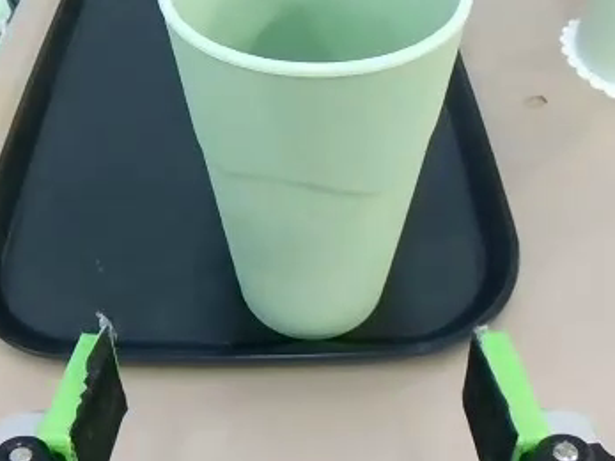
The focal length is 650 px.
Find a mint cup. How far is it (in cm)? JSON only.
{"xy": [316, 18], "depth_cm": 22.6}
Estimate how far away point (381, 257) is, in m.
0.23
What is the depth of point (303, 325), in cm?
26.4
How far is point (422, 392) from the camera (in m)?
0.26
